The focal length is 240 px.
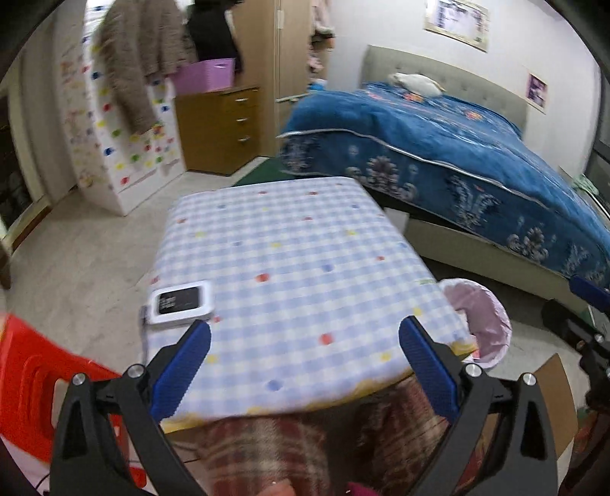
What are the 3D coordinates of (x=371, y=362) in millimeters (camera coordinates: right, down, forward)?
(79, 122, 249)

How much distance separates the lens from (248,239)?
393 millimetres

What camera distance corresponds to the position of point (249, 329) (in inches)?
10.90

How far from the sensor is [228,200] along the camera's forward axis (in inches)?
19.00

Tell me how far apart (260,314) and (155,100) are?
5.148 feet

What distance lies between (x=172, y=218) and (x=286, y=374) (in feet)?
1.31

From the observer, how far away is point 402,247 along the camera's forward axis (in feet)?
1.31

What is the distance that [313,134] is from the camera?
0.62m

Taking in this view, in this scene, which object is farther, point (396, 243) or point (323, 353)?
point (396, 243)

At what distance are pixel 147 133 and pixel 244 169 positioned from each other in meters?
0.75

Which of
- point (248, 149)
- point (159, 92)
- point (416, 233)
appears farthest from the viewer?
point (248, 149)

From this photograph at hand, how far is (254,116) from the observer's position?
141.3 cm

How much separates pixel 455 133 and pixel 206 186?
139.4 centimetres

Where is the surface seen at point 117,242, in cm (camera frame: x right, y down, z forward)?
(-103.5, -8.3, 100.2)

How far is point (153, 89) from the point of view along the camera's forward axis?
957 mm

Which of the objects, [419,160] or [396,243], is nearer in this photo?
[396,243]

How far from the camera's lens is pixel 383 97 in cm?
123.4

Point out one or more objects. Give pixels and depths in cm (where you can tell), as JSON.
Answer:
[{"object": "black label", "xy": [180, 301], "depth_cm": 27.7}, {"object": "blue checked cloth", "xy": [290, 267], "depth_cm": 35.2}, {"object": "pink liner", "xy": [483, 324], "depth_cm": 51.3}, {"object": "blue quilt", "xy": [457, 152], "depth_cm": 50.0}, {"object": "red plastic stool", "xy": [33, 381]}]
